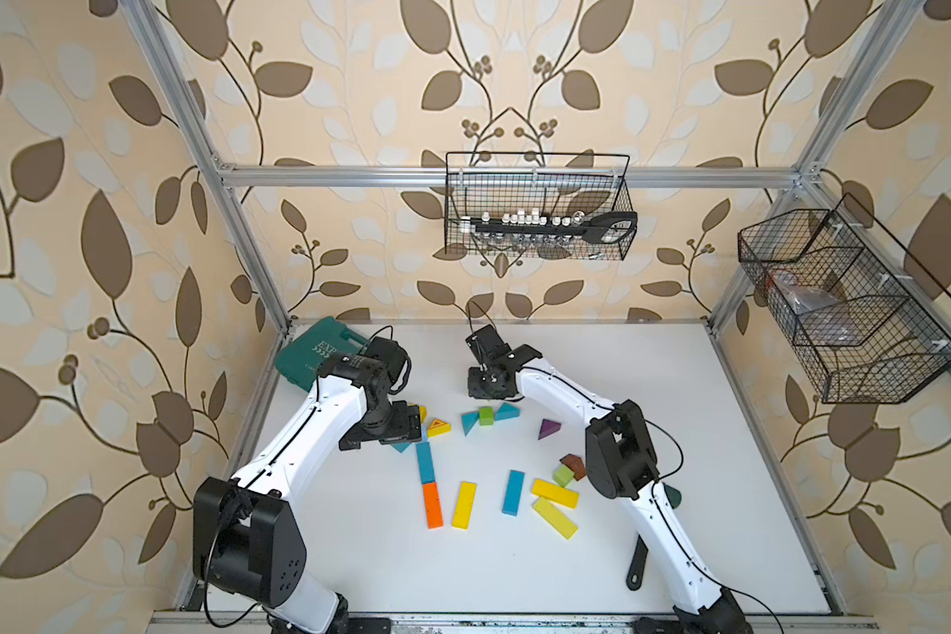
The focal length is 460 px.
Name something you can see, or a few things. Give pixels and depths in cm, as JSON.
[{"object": "purple triangle block", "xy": [546, 429], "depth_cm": 99.4}, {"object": "yellow rectangular block", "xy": [464, 505], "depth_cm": 90.4}, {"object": "orange rectangular block", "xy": [432, 508], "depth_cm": 90.1}, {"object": "yellow rectangular block", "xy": [541, 489], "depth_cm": 93.0}, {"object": "lime yellow rectangular block", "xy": [541, 505], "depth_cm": 90.1}, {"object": "teal long block upright", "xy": [515, 486], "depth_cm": 93.2}]
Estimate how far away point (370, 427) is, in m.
0.708
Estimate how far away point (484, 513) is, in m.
0.898
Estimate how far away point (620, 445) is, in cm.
70.5
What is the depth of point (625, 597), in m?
0.818
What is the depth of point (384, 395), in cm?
63.8
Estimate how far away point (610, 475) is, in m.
0.648
